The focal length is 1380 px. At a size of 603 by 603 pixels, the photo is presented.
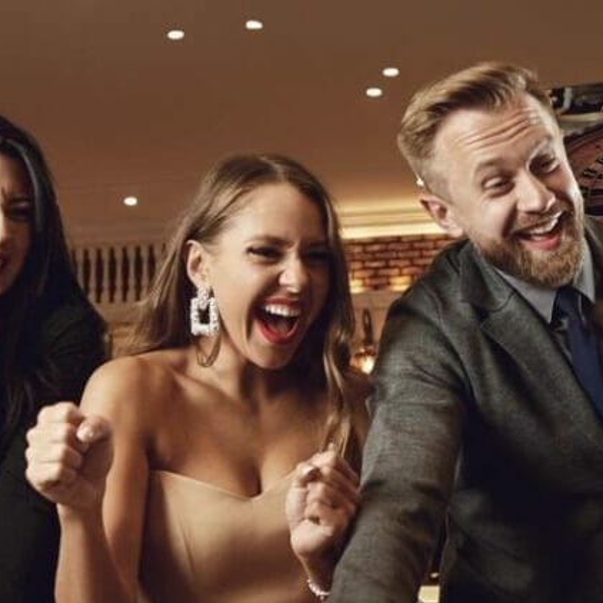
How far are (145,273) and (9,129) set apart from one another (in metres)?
9.25

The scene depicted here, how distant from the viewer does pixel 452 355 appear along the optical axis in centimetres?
233

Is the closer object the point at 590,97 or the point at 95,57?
the point at 590,97

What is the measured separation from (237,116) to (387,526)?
7.21 meters

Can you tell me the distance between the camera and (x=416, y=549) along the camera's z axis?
2063mm

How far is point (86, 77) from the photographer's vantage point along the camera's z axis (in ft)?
27.1

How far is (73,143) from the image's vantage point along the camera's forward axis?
9578 millimetres

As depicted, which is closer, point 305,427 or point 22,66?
point 305,427

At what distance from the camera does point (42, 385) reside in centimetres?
251

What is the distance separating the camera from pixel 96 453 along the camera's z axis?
2.06 metres

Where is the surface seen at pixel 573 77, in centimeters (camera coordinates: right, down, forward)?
(164, -134, 838)

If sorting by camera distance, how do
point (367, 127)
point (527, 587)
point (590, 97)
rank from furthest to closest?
1. point (367, 127)
2. point (590, 97)
3. point (527, 587)

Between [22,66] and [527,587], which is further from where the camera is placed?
[22,66]

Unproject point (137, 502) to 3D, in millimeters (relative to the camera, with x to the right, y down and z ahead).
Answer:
(-287, 353, 2412)

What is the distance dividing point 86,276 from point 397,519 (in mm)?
9885

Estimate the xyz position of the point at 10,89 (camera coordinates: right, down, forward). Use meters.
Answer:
(-1.79, -1.30, 8.46)

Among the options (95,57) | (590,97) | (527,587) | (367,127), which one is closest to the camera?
(527,587)

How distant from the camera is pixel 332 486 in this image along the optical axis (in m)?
2.08

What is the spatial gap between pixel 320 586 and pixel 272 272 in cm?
55

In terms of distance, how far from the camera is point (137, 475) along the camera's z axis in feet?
7.91

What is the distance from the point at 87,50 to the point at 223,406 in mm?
5616

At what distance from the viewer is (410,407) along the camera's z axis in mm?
2255

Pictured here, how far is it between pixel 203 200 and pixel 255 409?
40 centimetres
